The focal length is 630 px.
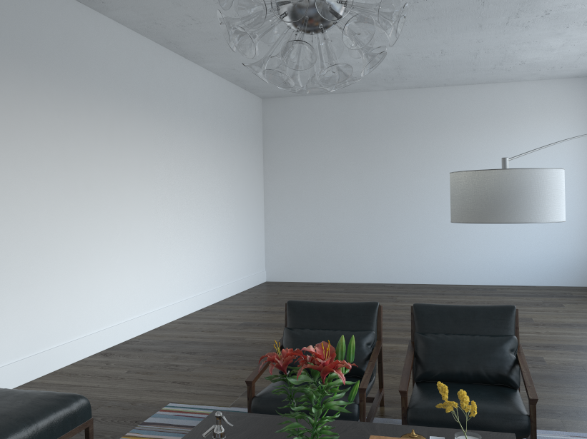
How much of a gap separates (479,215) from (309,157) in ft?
28.2

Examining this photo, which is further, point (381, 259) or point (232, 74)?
point (381, 259)

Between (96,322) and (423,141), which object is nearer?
(96,322)

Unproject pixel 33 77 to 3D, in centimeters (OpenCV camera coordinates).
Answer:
(-209, -115, 501)

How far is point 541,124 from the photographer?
9992 mm

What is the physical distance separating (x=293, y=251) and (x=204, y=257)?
282cm

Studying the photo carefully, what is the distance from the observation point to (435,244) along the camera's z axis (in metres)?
10.4

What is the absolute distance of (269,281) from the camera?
11.2 meters

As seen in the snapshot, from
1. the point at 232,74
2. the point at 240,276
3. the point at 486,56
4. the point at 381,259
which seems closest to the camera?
the point at 486,56

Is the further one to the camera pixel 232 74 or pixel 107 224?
pixel 232 74

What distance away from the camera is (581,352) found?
224 inches

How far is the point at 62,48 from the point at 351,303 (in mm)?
3337

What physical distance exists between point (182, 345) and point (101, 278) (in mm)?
1008

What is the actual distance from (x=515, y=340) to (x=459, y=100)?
711 centimetres

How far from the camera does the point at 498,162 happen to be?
400 inches

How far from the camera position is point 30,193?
497cm

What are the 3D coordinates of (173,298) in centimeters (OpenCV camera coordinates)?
(-143, 94, 752)

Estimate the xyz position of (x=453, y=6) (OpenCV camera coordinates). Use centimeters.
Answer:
(154, -205, 608)

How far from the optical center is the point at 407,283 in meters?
10.6

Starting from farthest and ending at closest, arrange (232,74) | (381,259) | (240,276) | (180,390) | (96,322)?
(381,259), (240,276), (232,74), (96,322), (180,390)

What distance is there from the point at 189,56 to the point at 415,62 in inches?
118

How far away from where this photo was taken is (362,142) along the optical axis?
1069cm

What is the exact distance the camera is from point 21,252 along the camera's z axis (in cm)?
486
